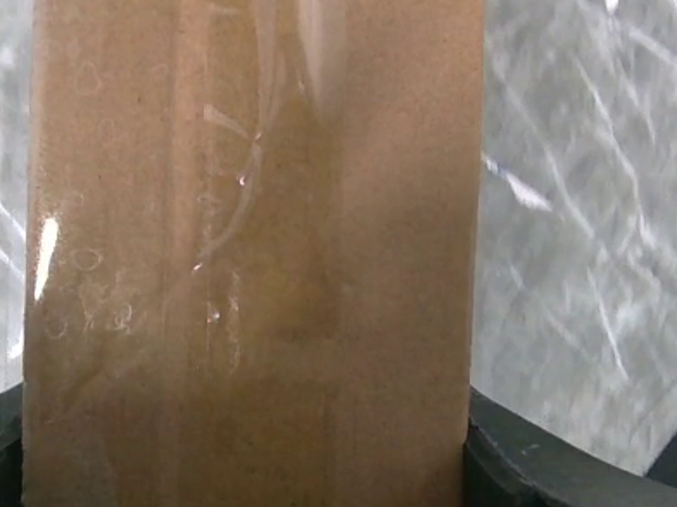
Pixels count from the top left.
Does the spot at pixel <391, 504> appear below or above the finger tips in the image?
Below
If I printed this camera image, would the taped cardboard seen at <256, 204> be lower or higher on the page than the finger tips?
Higher
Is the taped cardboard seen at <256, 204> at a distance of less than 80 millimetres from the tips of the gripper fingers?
Yes
